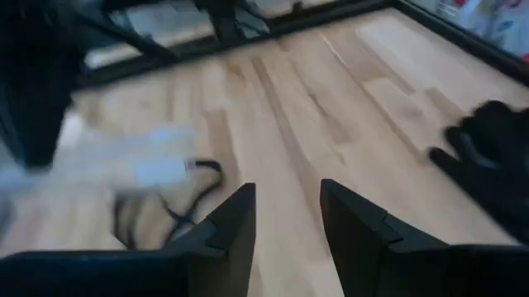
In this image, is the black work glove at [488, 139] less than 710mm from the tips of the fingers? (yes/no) yes
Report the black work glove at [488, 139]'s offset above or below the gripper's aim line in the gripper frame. down: 38mm
